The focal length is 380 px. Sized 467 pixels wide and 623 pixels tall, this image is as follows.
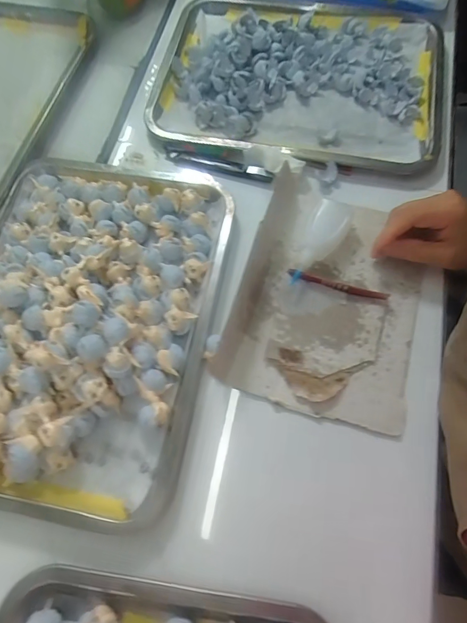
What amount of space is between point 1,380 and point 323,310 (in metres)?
0.299

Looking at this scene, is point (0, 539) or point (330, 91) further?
point (330, 91)

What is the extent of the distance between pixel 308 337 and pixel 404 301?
107mm

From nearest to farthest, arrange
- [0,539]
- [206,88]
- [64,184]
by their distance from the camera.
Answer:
1. [0,539]
2. [64,184]
3. [206,88]

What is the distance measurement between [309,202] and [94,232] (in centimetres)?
23.9

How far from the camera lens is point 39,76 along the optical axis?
512 millimetres

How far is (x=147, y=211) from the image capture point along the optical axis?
0.404 m

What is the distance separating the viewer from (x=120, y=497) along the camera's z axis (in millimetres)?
334

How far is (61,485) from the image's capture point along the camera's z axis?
338 mm

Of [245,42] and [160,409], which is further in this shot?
[245,42]

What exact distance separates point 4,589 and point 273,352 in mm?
295

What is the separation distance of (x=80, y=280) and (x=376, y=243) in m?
0.291

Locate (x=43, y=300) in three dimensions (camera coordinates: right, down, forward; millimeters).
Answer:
(-181, -11, 364)

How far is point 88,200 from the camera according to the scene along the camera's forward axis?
42.4cm

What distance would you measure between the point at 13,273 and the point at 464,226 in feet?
1.405

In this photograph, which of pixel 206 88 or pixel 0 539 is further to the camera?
pixel 206 88

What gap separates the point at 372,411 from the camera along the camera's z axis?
1.128 ft

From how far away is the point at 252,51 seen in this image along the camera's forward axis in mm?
463

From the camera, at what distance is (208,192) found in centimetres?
42.0

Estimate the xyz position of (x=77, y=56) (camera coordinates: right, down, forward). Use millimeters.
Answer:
(-202, -331, 485)

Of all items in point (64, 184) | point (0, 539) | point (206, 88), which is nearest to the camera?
point (0, 539)

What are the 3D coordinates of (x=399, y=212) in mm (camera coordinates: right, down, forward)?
(162, -98, 368)

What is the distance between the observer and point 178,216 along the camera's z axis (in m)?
0.412
